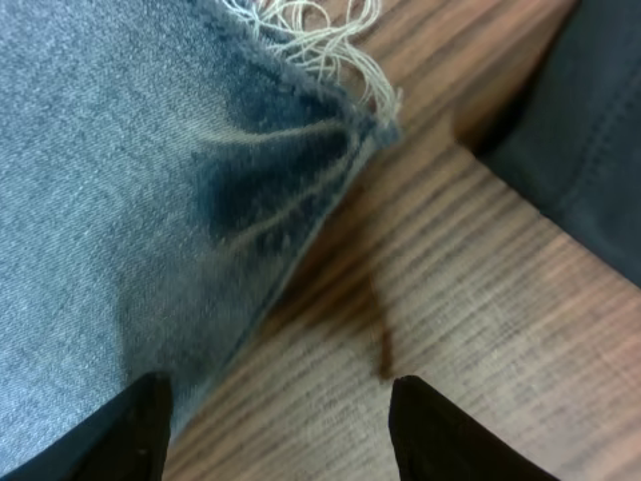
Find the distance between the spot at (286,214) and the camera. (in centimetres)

9.4

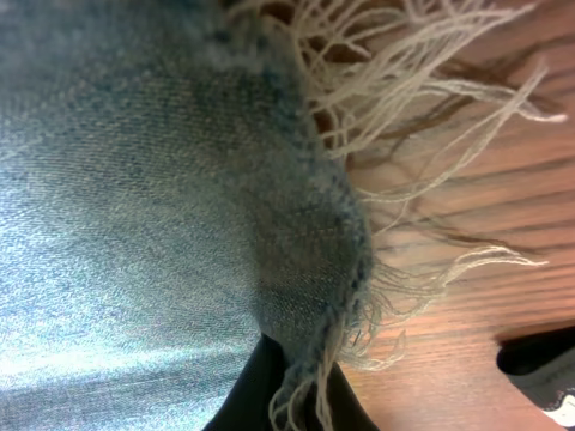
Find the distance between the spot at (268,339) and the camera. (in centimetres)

8.9

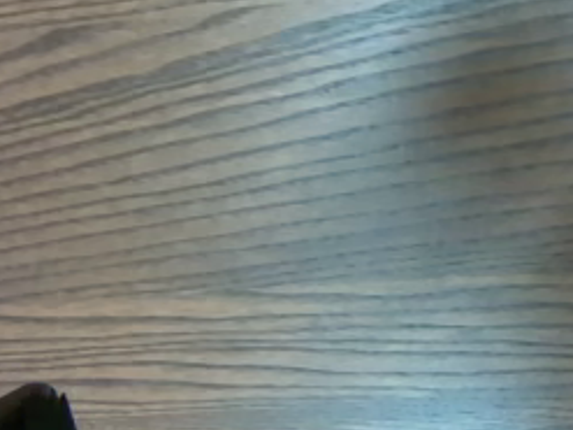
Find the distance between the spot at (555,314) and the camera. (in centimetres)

30.6

